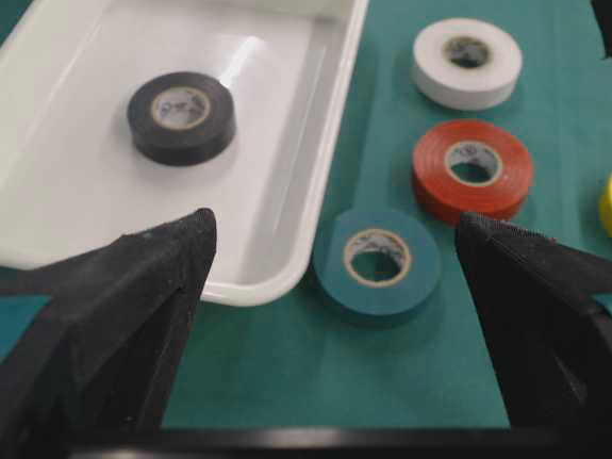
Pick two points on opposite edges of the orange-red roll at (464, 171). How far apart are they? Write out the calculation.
True size ≈ 7.4 cm
Edges: (413, 175), (532, 166)
Apparent size = √((532 − 413)² + (175 − 166)²) = 119 px
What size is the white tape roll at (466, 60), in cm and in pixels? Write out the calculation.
True size ≈ 7.4 cm
Edges: (414, 64), (522, 64)
Apparent size = 522 − 414 = 108 px
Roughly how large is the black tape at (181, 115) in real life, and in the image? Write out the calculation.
True size ≈ 6.4 cm
Edges: (131, 129), (233, 108)
Apparent size = √((233 − 131)² + (129 − 108)²) = 104 px
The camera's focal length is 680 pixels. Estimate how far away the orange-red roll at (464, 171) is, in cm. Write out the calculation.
Distance from the camera = focal length × true size ÷ apparent size = 680 × 7.4 ÷ 119 = 42.3 cm
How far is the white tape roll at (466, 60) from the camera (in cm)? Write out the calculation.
Distance from the camera = focal length × true size ÷ apparent size = 680 × 7.4 ÷ 108 = 46.6 cm
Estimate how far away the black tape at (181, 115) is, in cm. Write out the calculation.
Distance from the camera = focal length × true size ÷ apparent size = 680 × 6.4 ÷ 104 = 41.8 cm
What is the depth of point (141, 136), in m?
0.408
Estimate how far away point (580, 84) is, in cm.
48.5
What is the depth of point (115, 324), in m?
0.102
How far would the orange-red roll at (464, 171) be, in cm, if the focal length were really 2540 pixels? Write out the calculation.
Distance from the camera = focal length × true size ÷ apparent size = 2540 × 7.4 ÷ 119 = 157.9 cm
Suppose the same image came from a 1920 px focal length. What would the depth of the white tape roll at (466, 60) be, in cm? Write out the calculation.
Distance from the camera = focal length × true size ÷ apparent size = 1920 × 7.4 ÷ 108 = 131.6 cm
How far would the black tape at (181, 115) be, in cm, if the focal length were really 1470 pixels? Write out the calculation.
Distance from the camera = focal length × true size ÷ apparent size = 1470 × 6.4 ÷ 104 = 90.5 cm
